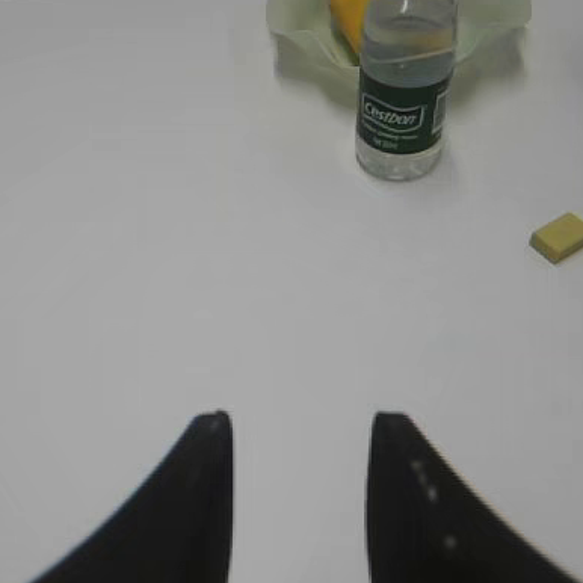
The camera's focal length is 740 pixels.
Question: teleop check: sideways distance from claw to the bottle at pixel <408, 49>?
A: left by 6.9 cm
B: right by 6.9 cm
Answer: B: right by 6.9 cm

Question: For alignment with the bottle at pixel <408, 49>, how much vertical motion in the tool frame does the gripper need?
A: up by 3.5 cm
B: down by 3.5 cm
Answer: A: up by 3.5 cm

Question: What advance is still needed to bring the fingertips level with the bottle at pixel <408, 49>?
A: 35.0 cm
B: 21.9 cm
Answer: A: 35.0 cm

